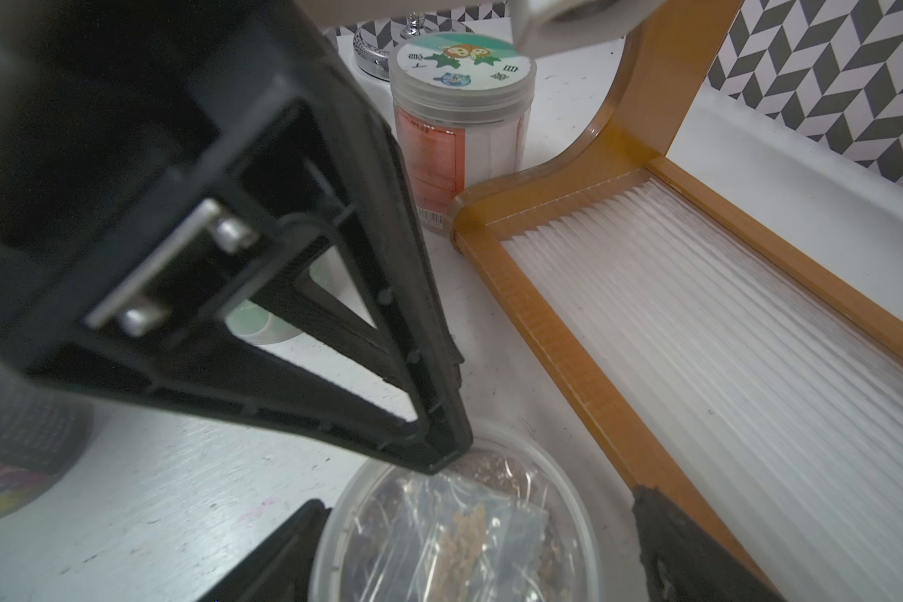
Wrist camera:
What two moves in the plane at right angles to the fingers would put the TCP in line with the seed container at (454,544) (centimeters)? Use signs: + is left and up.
+0.5, -0.1
